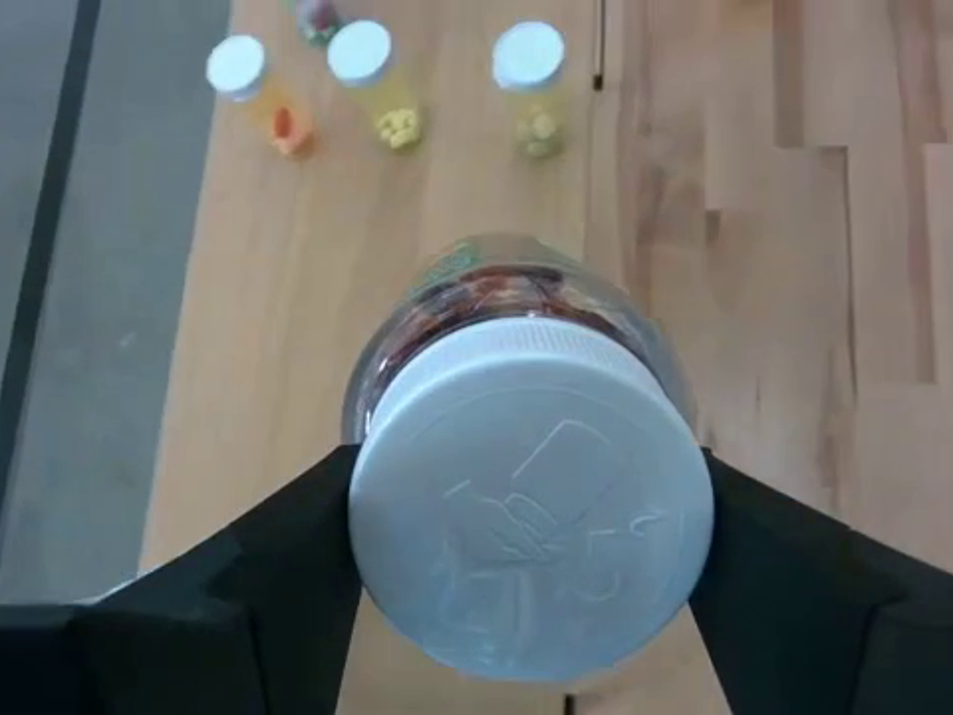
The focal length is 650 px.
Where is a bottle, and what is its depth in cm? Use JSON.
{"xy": [241, 80], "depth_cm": 26.3}
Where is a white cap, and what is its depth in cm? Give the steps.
Location: (531, 42)
Edges: (493, 56), (564, 56)
Size in pixels = 564 - 493 = 71 px
Real size ≈ 2.6 cm
Distance from the camera = focal length · real size / size in pixels = 650 · 2.6 / 71 = 23.8 cm
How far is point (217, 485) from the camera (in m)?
0.294
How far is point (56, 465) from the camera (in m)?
1.420
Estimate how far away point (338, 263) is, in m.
0.305
